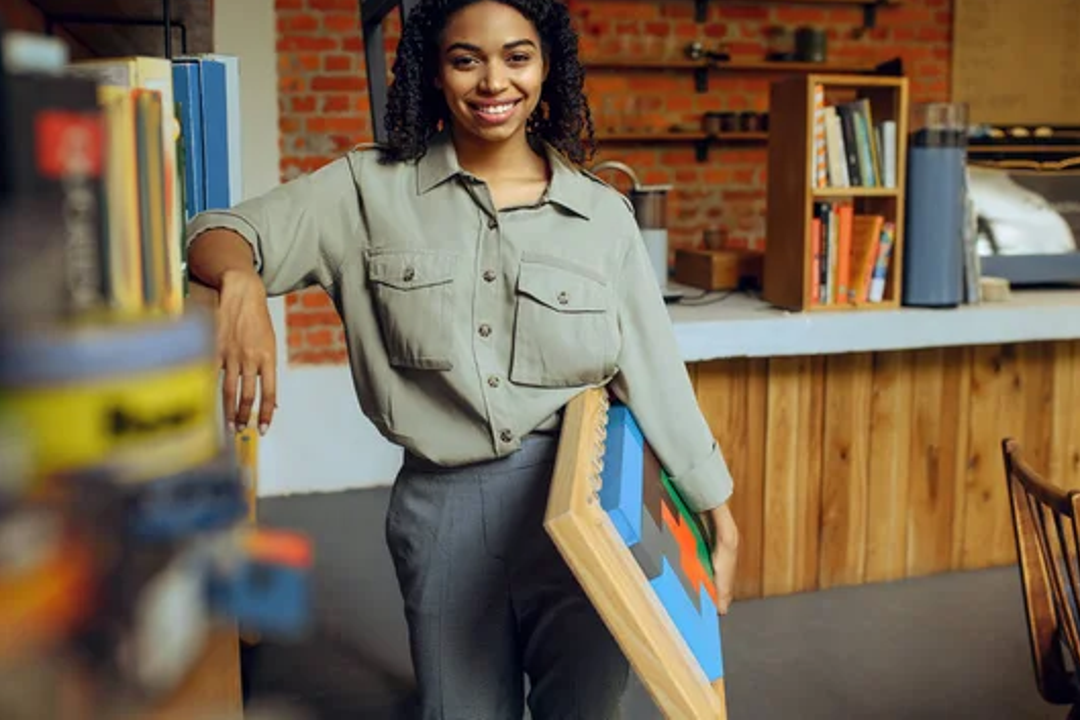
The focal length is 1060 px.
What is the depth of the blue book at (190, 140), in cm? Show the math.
Edge pixels: (184, 60), (194, 216)
Actual size ≈ 15.4 cm
Size in the image = √((194 - 184)² + (216 - 60)²) = 156 px
Depth = focal length · actual size / size in the image = 1060 · 15.4 / 156 = 104.6 cm
